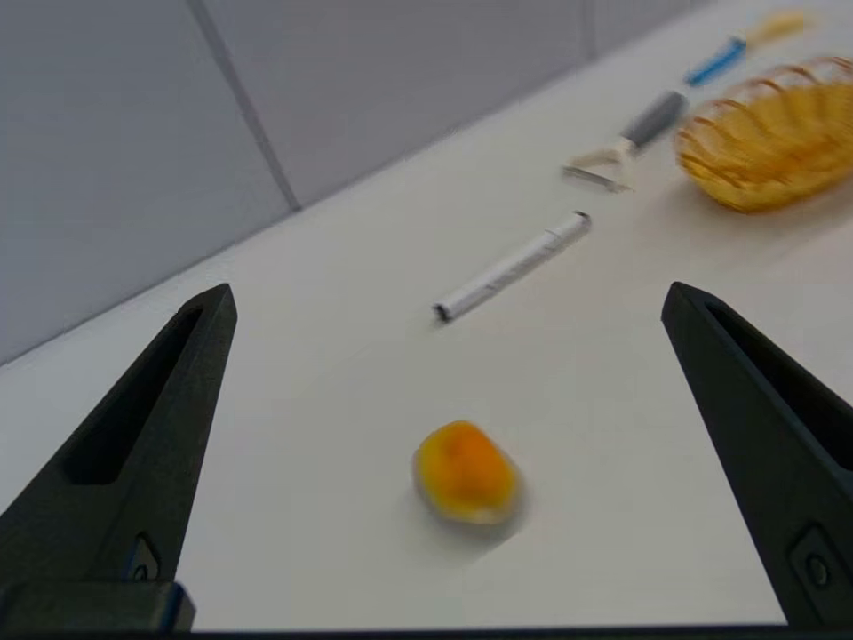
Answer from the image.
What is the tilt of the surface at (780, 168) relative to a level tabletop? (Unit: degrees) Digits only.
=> 5
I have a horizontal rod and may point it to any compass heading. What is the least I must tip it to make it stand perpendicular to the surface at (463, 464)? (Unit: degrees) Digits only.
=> 79
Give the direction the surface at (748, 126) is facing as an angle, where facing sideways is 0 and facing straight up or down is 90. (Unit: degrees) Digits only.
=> 42
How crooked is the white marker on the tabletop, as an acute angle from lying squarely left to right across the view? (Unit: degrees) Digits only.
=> 32
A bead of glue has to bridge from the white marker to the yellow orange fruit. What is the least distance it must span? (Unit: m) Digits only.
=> 0.130
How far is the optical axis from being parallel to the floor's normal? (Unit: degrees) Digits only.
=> 47
